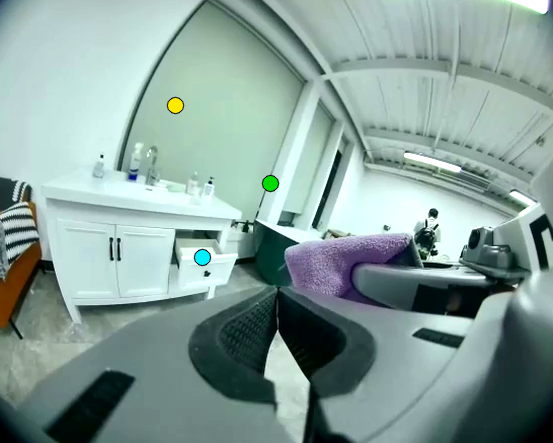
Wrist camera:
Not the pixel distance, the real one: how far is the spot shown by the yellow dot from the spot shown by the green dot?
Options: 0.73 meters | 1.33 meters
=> 1.33 meters
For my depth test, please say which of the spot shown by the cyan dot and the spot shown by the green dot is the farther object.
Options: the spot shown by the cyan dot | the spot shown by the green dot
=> the spot shown by the green dot
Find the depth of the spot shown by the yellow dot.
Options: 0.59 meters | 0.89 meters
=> 0.89 meters
